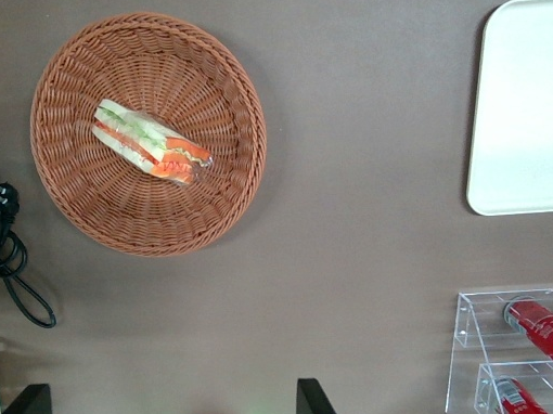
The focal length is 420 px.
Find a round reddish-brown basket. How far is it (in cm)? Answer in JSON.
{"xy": [210, 75], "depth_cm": 52.5}
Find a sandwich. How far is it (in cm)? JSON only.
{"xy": [149, 143], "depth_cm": 45.8}
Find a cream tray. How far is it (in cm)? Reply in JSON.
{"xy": [525, 107], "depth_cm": 54.1}
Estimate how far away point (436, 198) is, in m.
0.586
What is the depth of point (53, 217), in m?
0.614
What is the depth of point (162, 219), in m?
0.592
